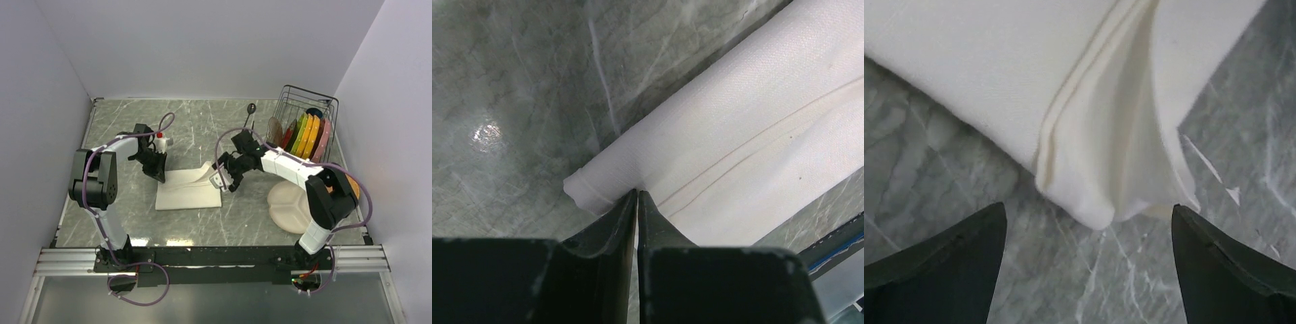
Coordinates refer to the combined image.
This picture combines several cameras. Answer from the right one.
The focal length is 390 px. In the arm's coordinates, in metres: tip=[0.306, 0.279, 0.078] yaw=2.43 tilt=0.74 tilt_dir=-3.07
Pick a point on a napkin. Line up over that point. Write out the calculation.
Napkin: at (1107, 167)
Going straight down, the gripper lands at: (1037, 173)
Error right in the image ≈ 0.041 m
Error up in the image ≈ -0.007 m
Image right, in the arm's axes = (cos(yaw), sin(yaw)) = (cos(2.43), sin(2.43)) = (-0.757, 0.653)
Image up, in the arm's axes = (-sin(yaw), cos(yaw)) = (-0.653, -0.757)
Move = error right × image right + error up × image up = 0.041 × (-0.757, 0.653) + (-0.007) × (-0.653, -0.757) = (-0.026, 0.032) m
New position = tip + move = (0.306, 0.279) + (-0.026, 0.032) = (0.280, 0.311) m
Length of the move = √((-0.026)² + 0.032²) = 0.041 m
Already lined up (within 0.02 m)? 0.041 ≥ 0.02, so no
